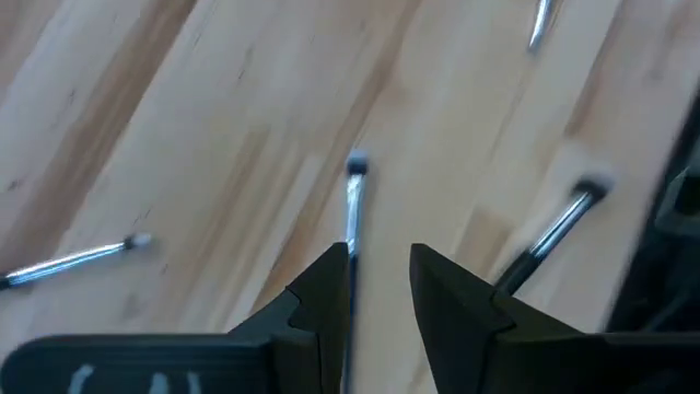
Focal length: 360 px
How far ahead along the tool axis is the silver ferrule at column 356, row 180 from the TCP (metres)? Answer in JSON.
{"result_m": 0.086}
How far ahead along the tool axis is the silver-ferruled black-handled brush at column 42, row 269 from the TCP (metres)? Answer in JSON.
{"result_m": 0.034}
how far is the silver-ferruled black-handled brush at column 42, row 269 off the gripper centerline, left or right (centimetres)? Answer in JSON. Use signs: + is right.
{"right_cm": -14.3}
